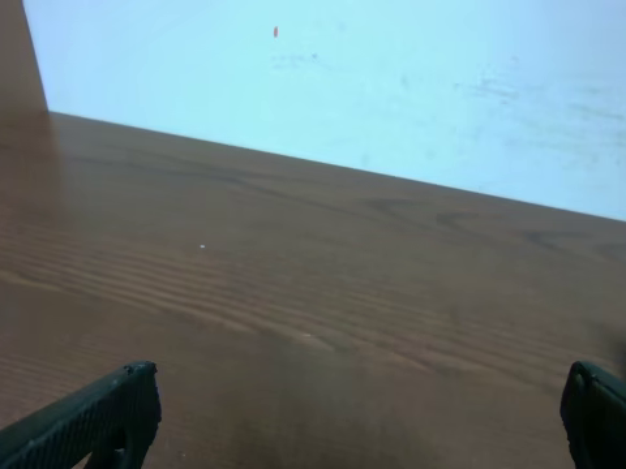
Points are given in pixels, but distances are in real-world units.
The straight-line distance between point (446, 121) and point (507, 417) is 15 inches.
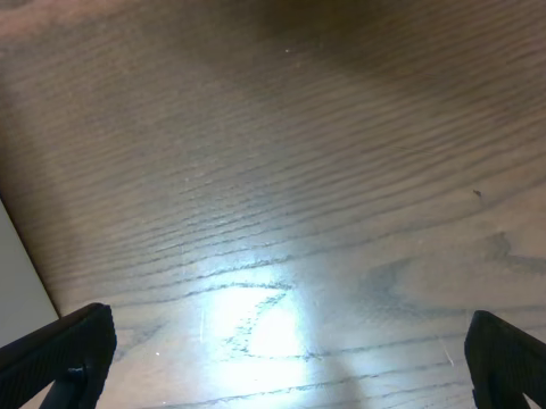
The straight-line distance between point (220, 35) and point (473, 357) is 7 inches.
